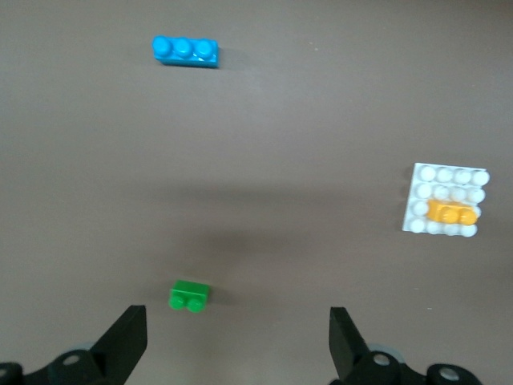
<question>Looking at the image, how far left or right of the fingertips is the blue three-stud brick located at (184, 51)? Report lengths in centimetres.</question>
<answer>left by 10.0 centimetres</answer>
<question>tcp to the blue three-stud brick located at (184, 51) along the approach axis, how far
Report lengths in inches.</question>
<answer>around 12.5 inches</answer>
